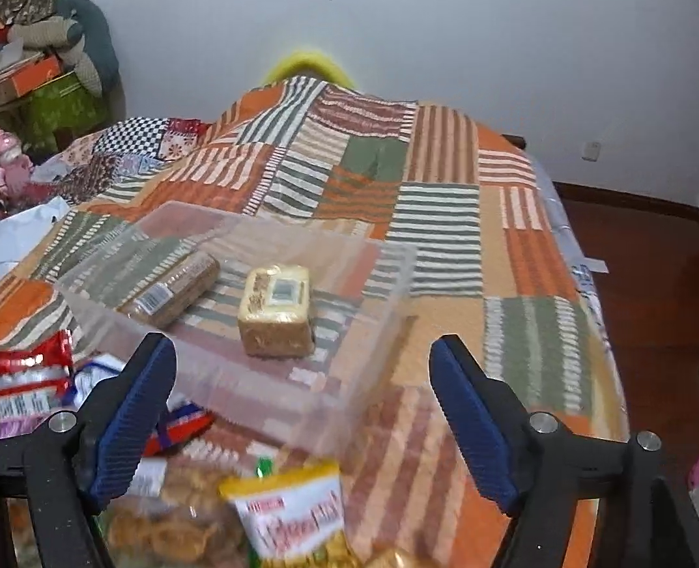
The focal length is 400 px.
Which is at less depth: the striped patchwork bedspread at (448, 211) or the yellow plastic pouch at (299, 544)? Format: JSON

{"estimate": "yellow plastic pouch"}

Q: distance between the striped patchwork bedspread at (448, 211) and the yellow plastic pouch at (299, 544) (centimeters)? Format: JSON

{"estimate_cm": 47.1}

depth check: point (357, 241) vs point (475, 279), which is farther
Format: JSON

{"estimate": "point (475, 279)"}

How much further from the camera does point (380, 29) appear to be than point (402, 559) (centimeters)? Format: JSON

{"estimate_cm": 110.7}

From where this photo was taken, how far away is point (91, 368) (centimeters)? Format: JSON

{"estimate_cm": 22.7}

Please determine how far apart point (475, 279) and point (402, 559) are. Answer in centimeters. Format: JSON

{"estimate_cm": 29.4}

Identify the one closer to the camera: point (323, 381) or point (247, 468). Format: JSON

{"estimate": "point (247, 468)"}

Between point (323, 381) and point (91, 368), how far is it (centimeters)? Format: JSON

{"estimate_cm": 16.7}

